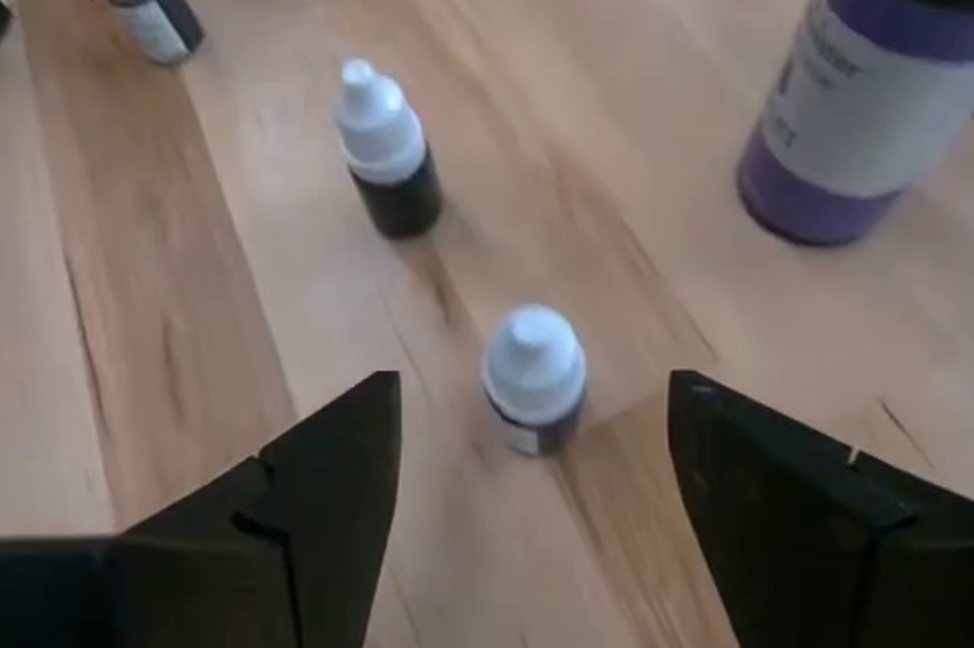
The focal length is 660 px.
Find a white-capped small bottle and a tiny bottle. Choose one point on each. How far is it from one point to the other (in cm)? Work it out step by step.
White-capped small bottle: at (534, 359), depth: about 10.0 cm
Tiny bottle: at (384, 147), depth: about 13.2 cm
Gap in the image plane: about 4.8 cm
Depth gap = 13.2 - 10.0 = 3.2 cm
Total distance = sqrt(gap in the image plane^2 + depth gap^2) = sqrt(4.8^2 + 3.2^2) = 5.8 cm
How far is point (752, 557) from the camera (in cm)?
7.9
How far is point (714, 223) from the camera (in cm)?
15.4
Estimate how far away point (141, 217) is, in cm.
17.3
